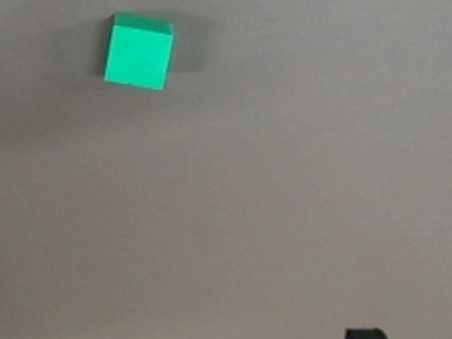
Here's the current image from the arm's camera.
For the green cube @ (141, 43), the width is 3.6 cm.
